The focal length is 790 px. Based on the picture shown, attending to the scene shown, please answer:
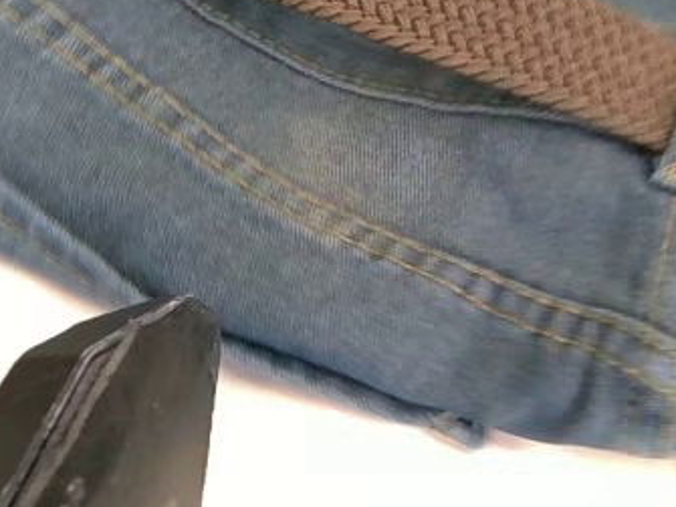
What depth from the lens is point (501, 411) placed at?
0.162 meters

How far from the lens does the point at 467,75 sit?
0.633 feet

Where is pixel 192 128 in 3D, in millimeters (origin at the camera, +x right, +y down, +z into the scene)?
(-34, -30, 193)

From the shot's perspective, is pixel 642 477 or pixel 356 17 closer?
pixel 642 477

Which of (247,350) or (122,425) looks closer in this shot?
(122,425)

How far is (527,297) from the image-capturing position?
0.556 feet

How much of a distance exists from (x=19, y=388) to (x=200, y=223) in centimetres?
11.0

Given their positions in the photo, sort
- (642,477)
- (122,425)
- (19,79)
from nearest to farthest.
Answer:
(122,425), (642,477), (19,79)

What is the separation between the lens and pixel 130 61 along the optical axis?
0.658ft

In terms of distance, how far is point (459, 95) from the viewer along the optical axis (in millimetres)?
195

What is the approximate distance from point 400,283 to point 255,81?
2.56 inches

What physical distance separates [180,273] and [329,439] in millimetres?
48

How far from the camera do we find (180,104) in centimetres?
19.6

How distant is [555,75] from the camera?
0.187m

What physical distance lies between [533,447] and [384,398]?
0.106ft

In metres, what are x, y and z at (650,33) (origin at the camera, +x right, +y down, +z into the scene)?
(0.079, -0.056, 0.191)

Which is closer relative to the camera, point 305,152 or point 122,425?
point 122,425

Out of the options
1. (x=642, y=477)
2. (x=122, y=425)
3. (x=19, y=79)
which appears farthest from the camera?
(x=19, y=79)

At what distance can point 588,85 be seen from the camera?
185 millimetres

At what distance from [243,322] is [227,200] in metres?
0.029

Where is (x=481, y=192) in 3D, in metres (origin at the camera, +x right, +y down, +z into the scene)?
(0.034, -0.014, 0.183)

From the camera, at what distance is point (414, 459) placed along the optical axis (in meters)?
0.159

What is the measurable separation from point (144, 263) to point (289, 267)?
0.104 ft
